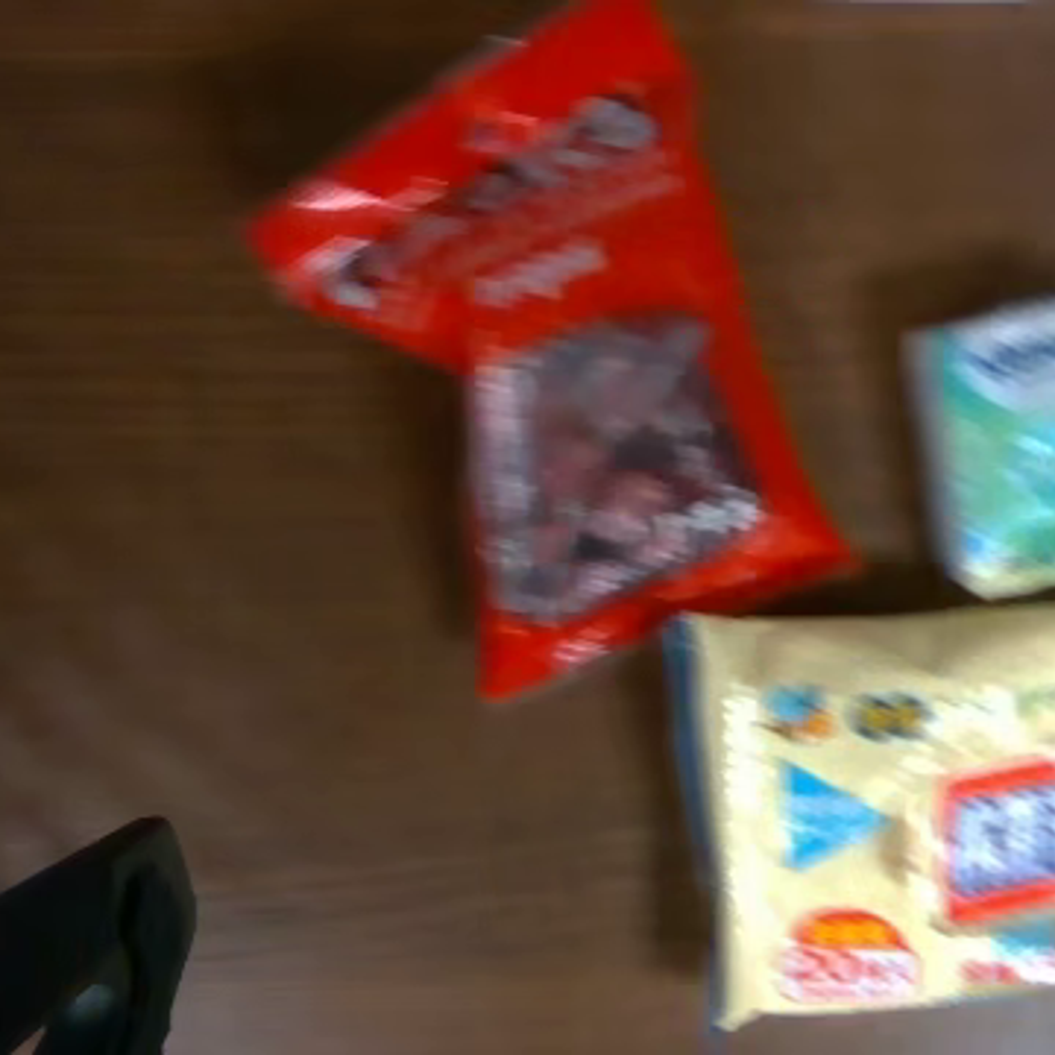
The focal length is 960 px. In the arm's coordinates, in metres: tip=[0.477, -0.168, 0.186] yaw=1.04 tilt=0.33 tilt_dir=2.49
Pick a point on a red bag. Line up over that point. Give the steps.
Red bag: at (502, 235)
Going straight down, the gripper lands at: (637, 582)
Gap right in the image ≈ -0.032 m
Gap up in the image ≈ 0.083 m
Image right, in the arm's axes = (cos(yaw), sin(yaw)) = (cos(1.04), sin(1.04)) = (0.506, 0.862)
Image up, in the arm's axes = (-sin(yaw), cos(yaw)) = (-0.862, 0.506)
Move = gap right · image right + gap up · image up = -0.032 · (0.506, 0.862) + 0.083 · (-0.862, 0.506) = (-0.088, 0.014) m
Target = tip + move = (0.477, -0.168) + (-0.088, 0.014) = (0.389, -0.154) m
Distance to move = √((-0.088)² + 0.014²) = 0.089 m
Lined up before the move (within 0.02 m)? 0.089 ≥ 0.02, so no
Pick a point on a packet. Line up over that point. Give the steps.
Packet: at (933, 757)
Going straight down, the gripper lands at: (637, 582)
Gap right in the image ≈ 0.082 m
Gap up in the image ≈ -0.051 m
Image right, in the arm's axes = (cos(yaw), sin(yaw)) = (cos(1.04), sin(1.04)) = (0.506, 0.862)
Image up, in the arm's axes = (-sin(yaw), cos(yaw)) = (-0.862, 0.506)
Move = gap right · image right + gap up · image up = 0.082 · (0.506, 0.862) + (-0.051) · (-0.862, 0.506) = (0.085, 0.045) m
Target = tip + move = (0.477, -0.168) + (0.085, 0.045) = (0.562, -0.123) m
Distance to move = √(0.085² + 0.045²) = 0.096 m
Lined up before the move (within 0.02 m)? 0.096 ≥ 0.02, so no
